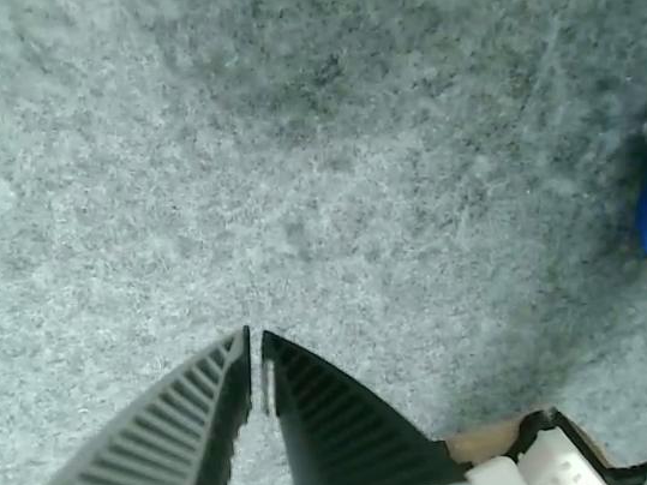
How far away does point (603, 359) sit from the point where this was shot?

around 0.232 m

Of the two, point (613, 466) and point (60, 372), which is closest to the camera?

point (60, 372)

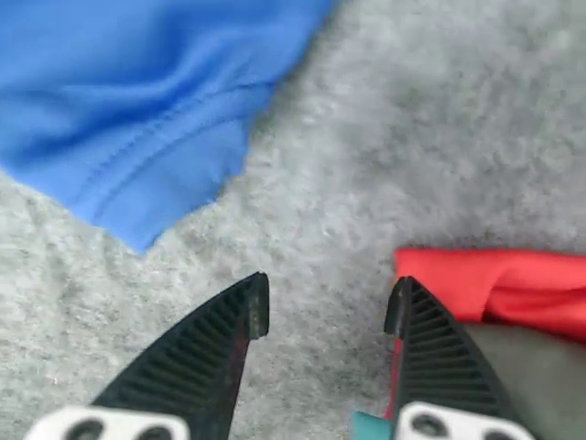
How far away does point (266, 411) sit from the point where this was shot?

around 0.219 m

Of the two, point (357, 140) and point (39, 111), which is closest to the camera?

point (39, 111)

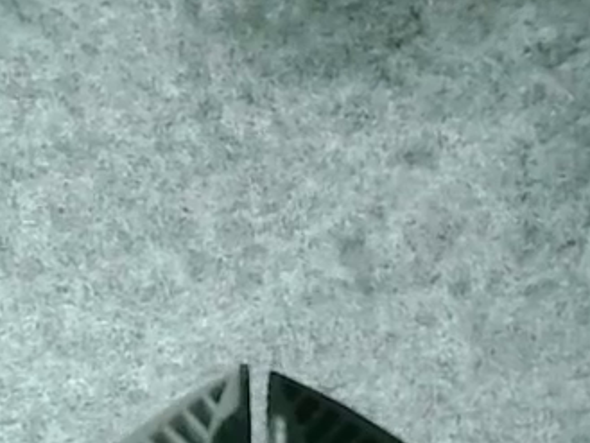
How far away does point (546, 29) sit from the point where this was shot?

around 0.174 m

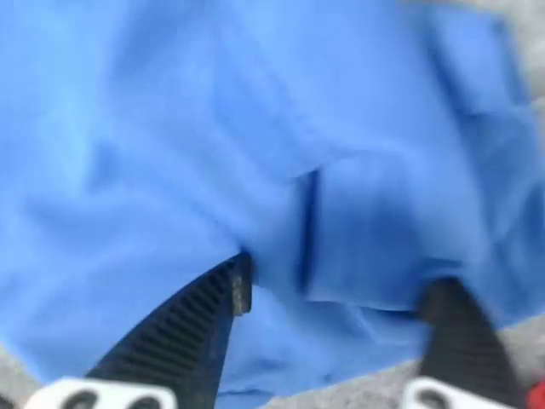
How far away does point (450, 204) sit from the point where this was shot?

around 0.102 m

